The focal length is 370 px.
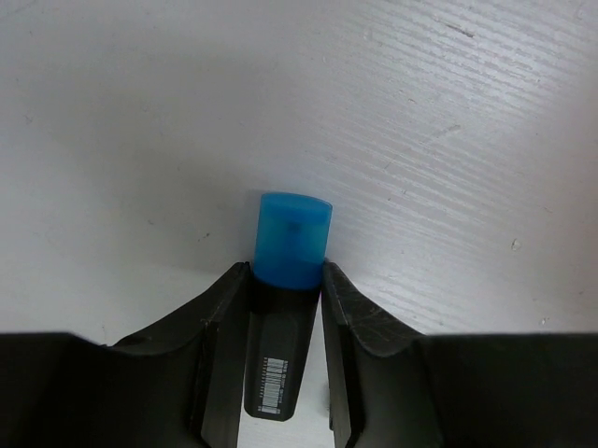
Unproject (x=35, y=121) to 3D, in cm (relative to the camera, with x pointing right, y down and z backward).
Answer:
(-9.5, -3.9, -12.9)

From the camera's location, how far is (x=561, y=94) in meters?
0.121

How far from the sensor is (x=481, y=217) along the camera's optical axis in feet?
0.451

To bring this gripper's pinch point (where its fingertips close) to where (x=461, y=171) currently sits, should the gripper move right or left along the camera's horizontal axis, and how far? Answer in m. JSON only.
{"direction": "right", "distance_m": 0.063}

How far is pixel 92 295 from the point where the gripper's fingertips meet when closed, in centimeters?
8.6

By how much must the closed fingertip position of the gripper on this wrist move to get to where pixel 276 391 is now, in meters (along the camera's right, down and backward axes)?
(-0.005, 0.052, -0.004)

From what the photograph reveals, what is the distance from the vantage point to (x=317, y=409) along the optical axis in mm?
176

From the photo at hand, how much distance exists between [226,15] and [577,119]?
122mm

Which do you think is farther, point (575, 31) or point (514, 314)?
point (514, 314)

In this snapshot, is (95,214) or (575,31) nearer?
(575,31)

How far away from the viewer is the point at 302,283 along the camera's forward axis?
0.438 ft

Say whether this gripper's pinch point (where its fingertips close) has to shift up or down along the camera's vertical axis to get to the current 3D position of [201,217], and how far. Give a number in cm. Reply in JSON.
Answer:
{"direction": "up", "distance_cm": 2.1}

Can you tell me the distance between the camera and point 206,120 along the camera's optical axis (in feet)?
0.418

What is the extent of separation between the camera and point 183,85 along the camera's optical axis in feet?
0.404

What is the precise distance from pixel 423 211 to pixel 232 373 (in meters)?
0.088

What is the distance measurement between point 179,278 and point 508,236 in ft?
0.434

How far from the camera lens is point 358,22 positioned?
0.115 m

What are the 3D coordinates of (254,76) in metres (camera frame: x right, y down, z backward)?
(-0.016, -0.051, -0.122)

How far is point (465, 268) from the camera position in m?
0.146

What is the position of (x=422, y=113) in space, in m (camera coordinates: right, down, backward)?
(0.041, -0.040, -0.124)

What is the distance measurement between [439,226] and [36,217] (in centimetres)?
15.8

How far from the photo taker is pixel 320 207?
0.127m

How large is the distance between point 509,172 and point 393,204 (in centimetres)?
4.3

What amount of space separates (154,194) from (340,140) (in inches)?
2.85
